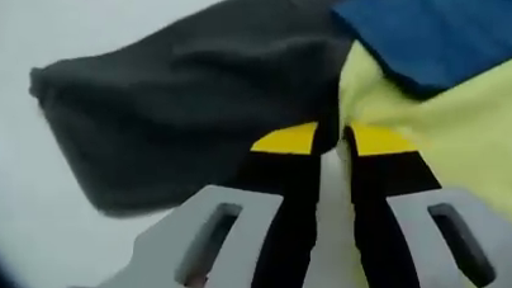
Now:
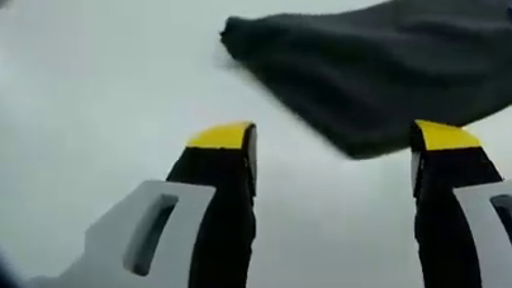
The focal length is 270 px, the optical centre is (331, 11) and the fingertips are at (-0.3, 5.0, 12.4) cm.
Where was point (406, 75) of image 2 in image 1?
[151, 129]
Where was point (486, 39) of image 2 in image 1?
[273, 69]
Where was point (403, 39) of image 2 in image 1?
[161, 81]
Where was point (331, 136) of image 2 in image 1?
[94, 191]
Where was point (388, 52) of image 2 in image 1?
[137, 100]
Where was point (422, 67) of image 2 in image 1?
[170, 120]
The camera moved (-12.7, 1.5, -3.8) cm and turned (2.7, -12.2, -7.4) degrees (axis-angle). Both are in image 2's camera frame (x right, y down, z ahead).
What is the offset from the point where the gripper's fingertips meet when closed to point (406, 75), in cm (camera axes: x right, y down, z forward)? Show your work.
Match in image 1: (151, 129)
Lens distortion: too large to triangulate
Estimated depth ≈ 16.4 cm
Right of the camera ≈ 4.8 cm
Down from the camera ≈ 4.0 cm
Offset = (right, down, depth) - fingertips = (4.8, 4.0, 16.4) - (-0.3, 5.0, 12.4) = (5.1, -1.0, 4.0) cm
If I closed now, would that point be between the fingertips? no
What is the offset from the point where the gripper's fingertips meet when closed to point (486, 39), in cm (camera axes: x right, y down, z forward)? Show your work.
Match in image 1: (273, 69)
Lens distortion: too large to triangulate
Estimated depth ≈ 18.4 cm
Right of the camera ≈ 12.0 cm
Down from the camera ≈ 2.2 cm
Offset = (right, down, depth) - fingertips = (12.0, 2.2, 18.4) - (-0.3, 5.0, 12.4) = (12.3, -2.8, 6.0) cm
If I closed now, would that point be between the fingertips? no
